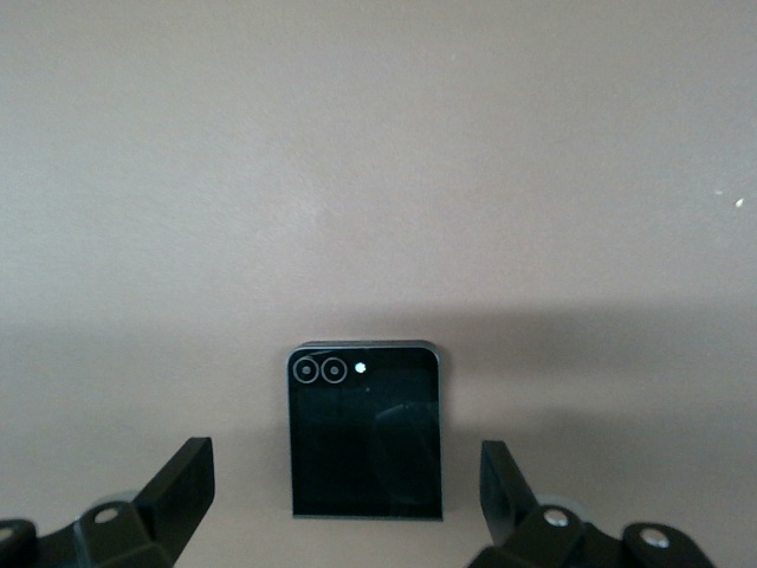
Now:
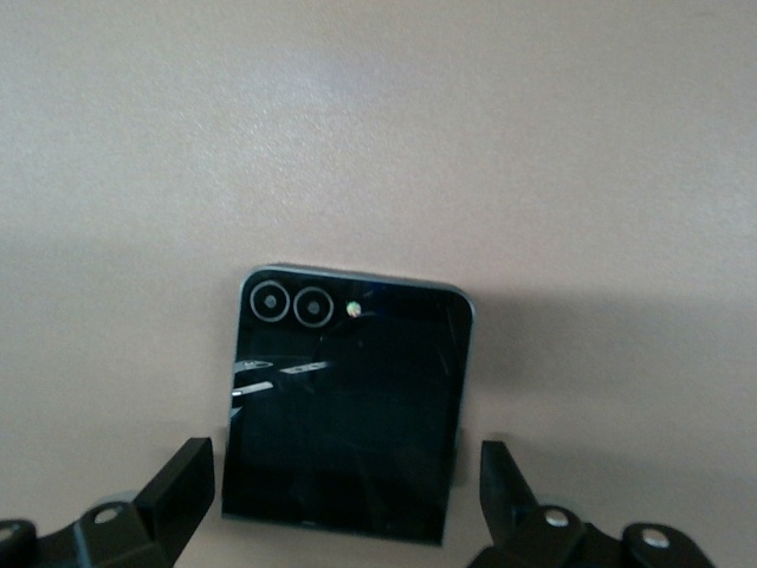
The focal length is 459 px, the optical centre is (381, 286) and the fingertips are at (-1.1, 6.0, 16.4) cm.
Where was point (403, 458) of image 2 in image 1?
[406, 464]
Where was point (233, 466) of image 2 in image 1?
[298, 482]
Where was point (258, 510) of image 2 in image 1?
[316, 506]
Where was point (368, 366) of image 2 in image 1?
[378, 401]
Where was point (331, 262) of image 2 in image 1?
[344, 335]
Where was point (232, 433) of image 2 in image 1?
[293, 460]
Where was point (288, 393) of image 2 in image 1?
[325, 429]
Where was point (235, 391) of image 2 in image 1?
[292, 430]
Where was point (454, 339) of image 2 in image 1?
[429, 379]
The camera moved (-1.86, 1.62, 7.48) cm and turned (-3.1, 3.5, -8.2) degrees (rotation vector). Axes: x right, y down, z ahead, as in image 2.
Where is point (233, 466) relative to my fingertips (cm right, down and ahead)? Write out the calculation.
Match in image 1: (298, 482)
Lens distortion: small
Corrected for the turn = (298, 482) rotated by (3.1, -3.5, 8.2) degrees = (245, 440)
Shift in y = 440 - 466 = -26 px
Pixels from centre = 440 - 286 = 154 px
Depth = (focal length × move down - pixels from centre × move ahead) / shift = (459 × 1.62 - 154 × 7.48) / (-26) = (743.58 - 1151.92) / (-26) = -408.34 / (-26) = 15.7 cm
Right of the camera = (x - centre x) × depth / focal length = (233 - 381) × 15.7 / 459 = -5.1 cm
Down from the camera = (y - centre y) × depth / focal length = (466 - 286) × 15.7 / 459 = 6.2 cm
Offset = (right, down, depth) - fingertips = (-5.1, 6.2, 15.7) - (-1.1, 6.0, 16.4) = (-4.0, 0.2, -0.7) cm
Between the fingers? maybe
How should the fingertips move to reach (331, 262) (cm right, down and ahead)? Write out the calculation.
Match in image 1: (344, 335)
Lens distortion: small
Corrected for the turn = (344, 335) rotated by (3.1, -3.5, 8.2) degrees = (311, 303)
Shift in y = 303 - 262 = 41 px
Pixels from centre = 303 - 286 = 17 px
Depth = (focal length × move down - pixels from centre × move ahead) / shift = (459 × 1.62 - 17 × 7.48) / 41 = (743.58 - 127.16) / 41 = 616.42 / 41 = 15.0 cm
Right of the camera = (x - centre x) × depth / focal length = (331 - 381) × 15.0 / 459 = -1.6 cm
Down from the camera = (y - centre y) × depth / focal length = (262 - 286) × 15.0 / 459 = -0.8 cm
Offset = (right, down, depth) - fingertips = (-1.6, -0.8, 15.0) - (-1.1, 6.0, 16.4) = (-0.5, -6.8, -1.4) cm
Between the fingers? no
